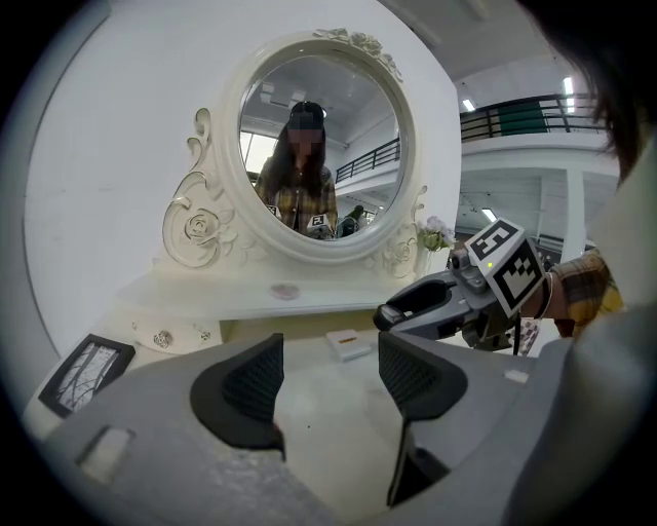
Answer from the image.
how far apart the point at (329, 259) and the small white box located at (348, 342)
(Unit: centimeters) A rough figure will do. Return JSON.
=> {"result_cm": 18}
From the camera's viewpoint, is the small white box located at (348, 342) closer in than the point at (348, 381)? Return JSON.
=> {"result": false}
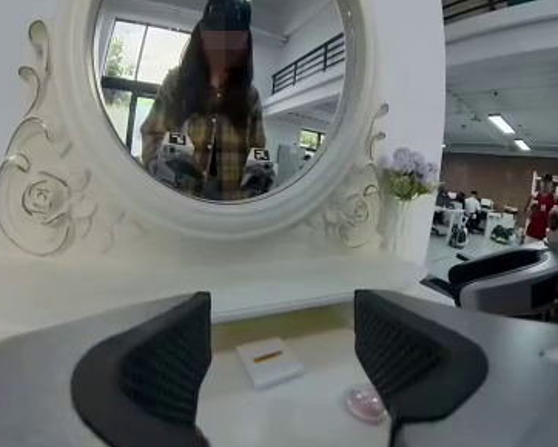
how far apart the point at (447, 199) and the point at (326, 173)
(Unit: centimeters) A rough figure will do. Return JSON.
=> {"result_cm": 584}
From the camera's viewpoint, is the point at (144, 298) closer in than the point at (326, 173)? Return JSON.
=> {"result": true}
